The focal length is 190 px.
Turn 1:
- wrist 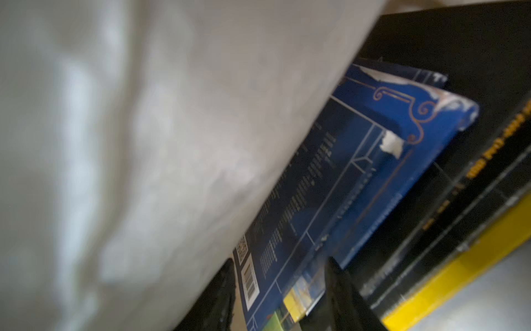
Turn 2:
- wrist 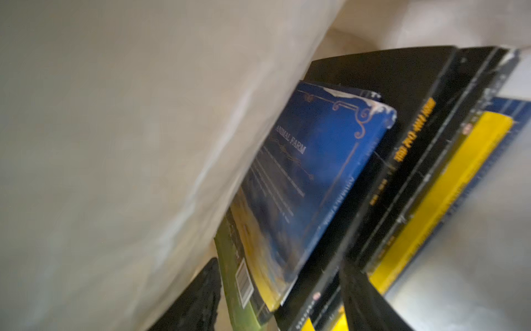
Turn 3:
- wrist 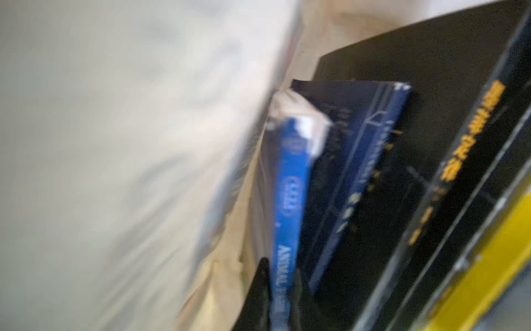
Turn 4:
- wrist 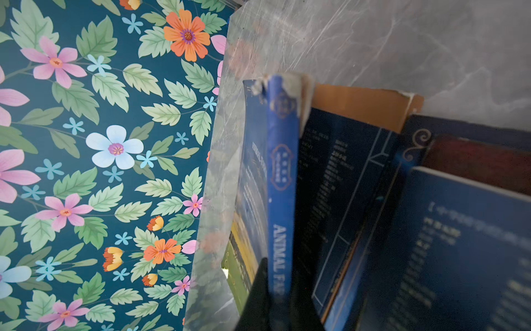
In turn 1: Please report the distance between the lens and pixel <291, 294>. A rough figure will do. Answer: 5 inches
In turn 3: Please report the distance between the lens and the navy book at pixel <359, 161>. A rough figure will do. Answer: 4 inches
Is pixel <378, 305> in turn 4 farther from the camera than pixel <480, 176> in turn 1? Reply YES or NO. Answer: YES
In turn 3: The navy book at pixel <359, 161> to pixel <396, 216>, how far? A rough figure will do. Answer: 1 inch
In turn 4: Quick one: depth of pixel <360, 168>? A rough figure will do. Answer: 5 inches
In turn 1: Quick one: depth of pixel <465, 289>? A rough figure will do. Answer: 4 inches
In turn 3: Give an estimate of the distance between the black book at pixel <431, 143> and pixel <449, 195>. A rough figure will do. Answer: 1 inch
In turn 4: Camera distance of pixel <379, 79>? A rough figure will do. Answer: 5 inches
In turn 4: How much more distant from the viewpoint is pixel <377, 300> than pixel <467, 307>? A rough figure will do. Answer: 1 inch
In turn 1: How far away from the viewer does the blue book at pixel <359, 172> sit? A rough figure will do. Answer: 4 inches
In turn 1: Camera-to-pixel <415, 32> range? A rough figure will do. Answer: 4 inches
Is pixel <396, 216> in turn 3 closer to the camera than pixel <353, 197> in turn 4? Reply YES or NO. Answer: YES
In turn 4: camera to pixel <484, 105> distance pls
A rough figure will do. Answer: 4 inches
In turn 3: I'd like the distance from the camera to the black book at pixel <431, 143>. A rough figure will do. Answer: 3 inches
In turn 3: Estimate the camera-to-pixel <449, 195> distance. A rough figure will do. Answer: 3 inches
